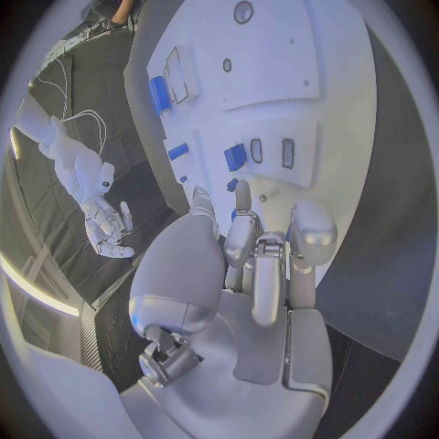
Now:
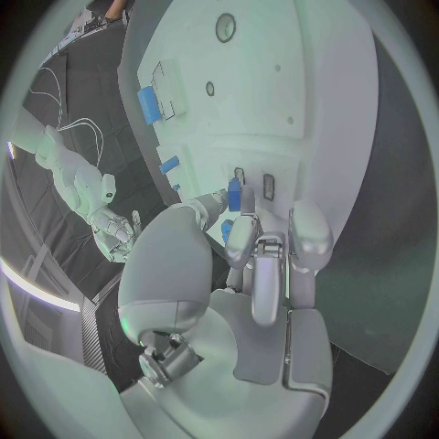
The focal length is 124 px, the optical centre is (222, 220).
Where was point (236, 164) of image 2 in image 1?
[252, 135]
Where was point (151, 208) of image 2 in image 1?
[154, 213]
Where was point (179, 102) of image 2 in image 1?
[193, 84]
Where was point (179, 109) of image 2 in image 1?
[193, 91]
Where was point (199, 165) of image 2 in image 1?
[210, 149]
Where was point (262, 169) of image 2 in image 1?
[281, 135]
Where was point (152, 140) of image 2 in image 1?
[158, 134]
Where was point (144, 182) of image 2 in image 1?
[147, 186]
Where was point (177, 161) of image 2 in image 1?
[186, 148]
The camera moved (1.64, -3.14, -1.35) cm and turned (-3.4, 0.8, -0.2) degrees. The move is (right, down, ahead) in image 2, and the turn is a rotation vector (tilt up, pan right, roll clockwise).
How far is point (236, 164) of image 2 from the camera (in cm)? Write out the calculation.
Match in image 1: (252, 135)
Lens distortion: too large to triangulate
Depth by eye ≈ 13.2 cm
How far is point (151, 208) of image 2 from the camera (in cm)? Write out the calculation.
Match in image 1: (154, 213)
Lens distortion: too large to triangulate
Depth by eye ≈ 120.4 cm
